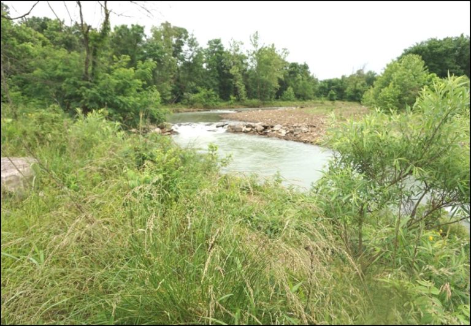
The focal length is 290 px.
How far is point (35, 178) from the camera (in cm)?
449.1
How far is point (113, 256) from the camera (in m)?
3.389
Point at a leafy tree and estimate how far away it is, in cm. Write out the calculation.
Location: (400, 168)
Edges: (340, 235), (468, 80)
Size in the image = √((468 - 340)² + (235 - 80)²) = 201 px
Physical size ≈ 250.0 cm
Depth = focal length × physical size / size in the image = 290 × 250.0 / 201 = 360.7 cm
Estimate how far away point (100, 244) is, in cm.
340.2
